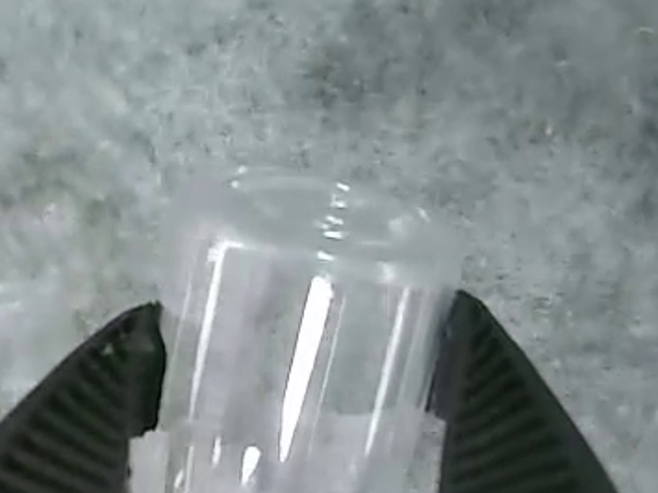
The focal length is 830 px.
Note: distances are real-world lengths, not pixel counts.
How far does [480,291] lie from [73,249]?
0.086 metres

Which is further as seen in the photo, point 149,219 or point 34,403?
point 149,219

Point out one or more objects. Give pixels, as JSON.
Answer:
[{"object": "clear bottle", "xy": [295, 382]}]

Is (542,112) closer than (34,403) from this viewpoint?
No

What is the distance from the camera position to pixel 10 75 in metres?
0.175

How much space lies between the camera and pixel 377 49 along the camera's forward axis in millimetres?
164

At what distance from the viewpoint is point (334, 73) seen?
0.543 feet

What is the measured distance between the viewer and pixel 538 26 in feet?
0.523

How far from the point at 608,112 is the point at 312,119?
5.8 centimetres

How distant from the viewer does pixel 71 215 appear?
0.177 m

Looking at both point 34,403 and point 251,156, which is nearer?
point 34,403

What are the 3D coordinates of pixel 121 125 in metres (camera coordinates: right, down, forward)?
(-0.043, -0.025, 0.173)

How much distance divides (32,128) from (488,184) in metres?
0.096

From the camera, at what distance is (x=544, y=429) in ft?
0.347

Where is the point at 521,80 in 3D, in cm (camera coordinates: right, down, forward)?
(3.8, -3.2, 16.1)

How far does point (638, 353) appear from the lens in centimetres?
16.6

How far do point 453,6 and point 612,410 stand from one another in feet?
0.282

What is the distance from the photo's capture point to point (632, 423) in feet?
0.551
